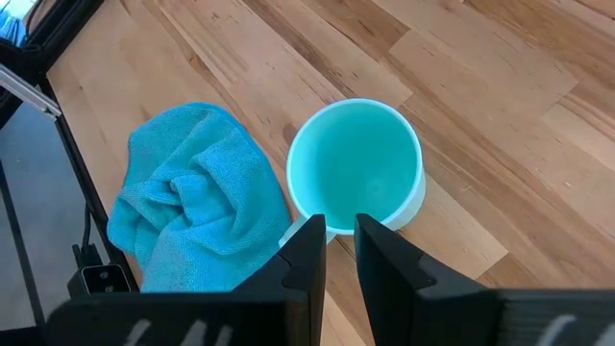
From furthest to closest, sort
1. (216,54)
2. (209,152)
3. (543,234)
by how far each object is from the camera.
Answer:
(216,54), (209,152), (543,234)

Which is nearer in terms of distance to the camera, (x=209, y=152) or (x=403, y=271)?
(x=403, y=271)

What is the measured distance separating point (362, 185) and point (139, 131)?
0.29m

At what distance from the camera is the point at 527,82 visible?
249 millimetres

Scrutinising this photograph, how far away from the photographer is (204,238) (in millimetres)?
294

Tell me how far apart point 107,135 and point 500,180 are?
1.592ft

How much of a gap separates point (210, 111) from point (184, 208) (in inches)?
4.54

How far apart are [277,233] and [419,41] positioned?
22.5 cm

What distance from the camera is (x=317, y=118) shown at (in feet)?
0.69

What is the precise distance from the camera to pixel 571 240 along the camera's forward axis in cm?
21.8

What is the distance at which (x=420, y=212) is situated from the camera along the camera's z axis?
0.852 ft

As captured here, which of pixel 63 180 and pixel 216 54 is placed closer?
pixel 216 54

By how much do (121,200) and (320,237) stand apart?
337 mm

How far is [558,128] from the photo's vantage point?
0.23 m

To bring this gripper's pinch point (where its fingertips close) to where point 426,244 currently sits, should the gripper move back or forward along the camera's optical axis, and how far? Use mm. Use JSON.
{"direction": "forward", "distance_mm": 144}

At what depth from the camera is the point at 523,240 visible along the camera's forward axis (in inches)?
8.99

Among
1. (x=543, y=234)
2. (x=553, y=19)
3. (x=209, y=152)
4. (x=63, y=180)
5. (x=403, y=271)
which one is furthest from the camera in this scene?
(x=63, y=180)

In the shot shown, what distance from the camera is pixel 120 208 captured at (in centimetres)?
34.5

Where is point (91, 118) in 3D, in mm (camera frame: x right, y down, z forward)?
(-331, -83, 462)

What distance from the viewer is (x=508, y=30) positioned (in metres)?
0.26

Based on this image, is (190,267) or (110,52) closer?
(190,267)

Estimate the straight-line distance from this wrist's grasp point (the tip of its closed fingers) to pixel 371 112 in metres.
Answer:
0.12

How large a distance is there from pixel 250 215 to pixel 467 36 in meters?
0.26

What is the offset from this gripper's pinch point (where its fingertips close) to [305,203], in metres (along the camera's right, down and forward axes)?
(-0.016, 0.001, 0.100)

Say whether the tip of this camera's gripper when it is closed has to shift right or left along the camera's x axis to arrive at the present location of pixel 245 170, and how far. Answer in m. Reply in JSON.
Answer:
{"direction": "left", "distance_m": 0.079}

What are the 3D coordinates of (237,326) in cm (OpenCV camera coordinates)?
(-0.9, 1.7, 3.5)

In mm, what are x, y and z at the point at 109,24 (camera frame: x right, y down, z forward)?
(-329, -242, 498)
